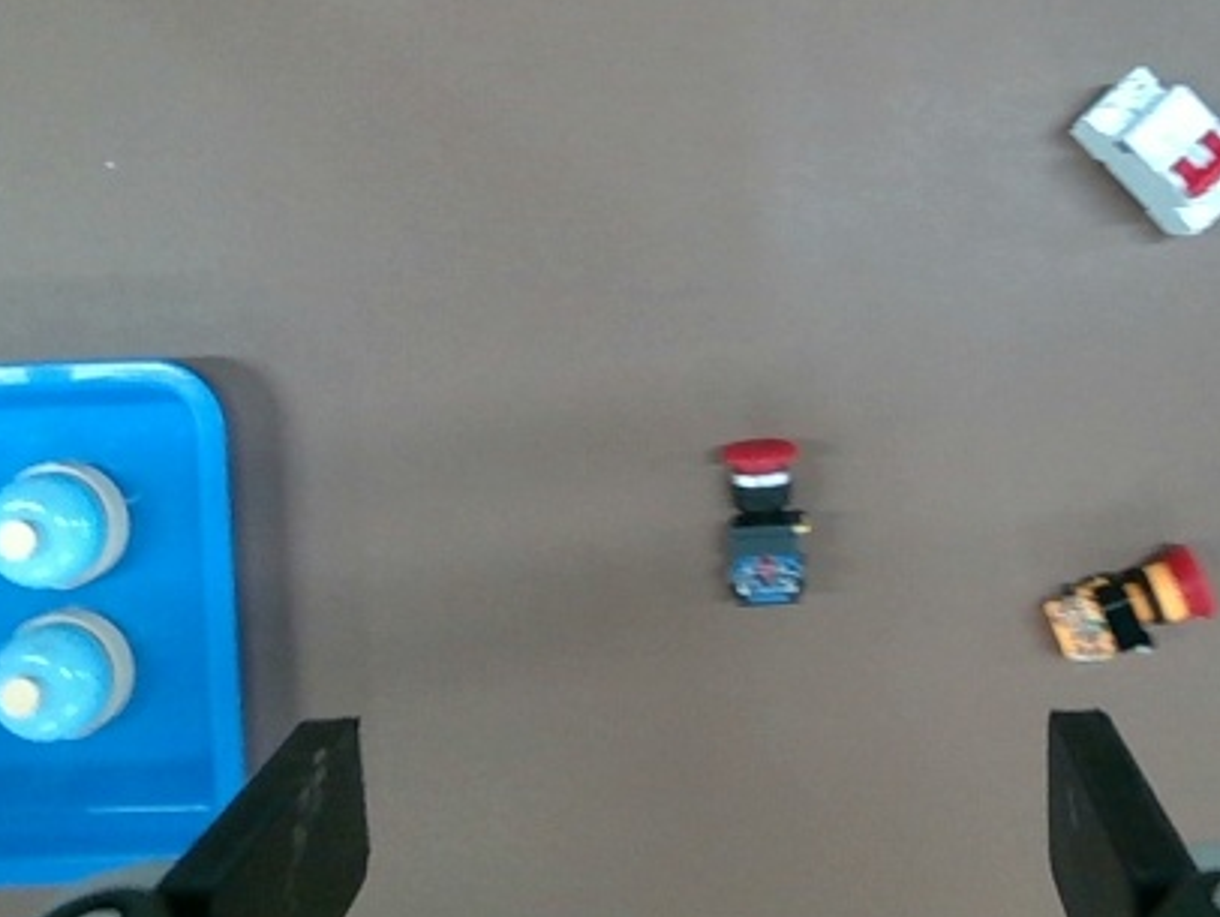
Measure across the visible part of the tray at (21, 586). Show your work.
Physical size ≈ 26.6 cm
Edges: (14, 365), (31, 882)
Apparent size = √((31 − 14)² + (882 − 365)²) = 517 px
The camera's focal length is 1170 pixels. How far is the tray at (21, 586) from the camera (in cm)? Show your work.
Depth = focal length × physical size / apparent size = 1170 × 26.6 / 517 = 60.2 cm
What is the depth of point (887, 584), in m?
0.596
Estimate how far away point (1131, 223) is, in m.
0.589
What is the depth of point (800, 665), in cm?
59.9
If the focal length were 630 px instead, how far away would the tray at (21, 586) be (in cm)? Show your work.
Depth = focal length × physical size / apparent size = 630 × 26.6 / 517 = 32.4 cm
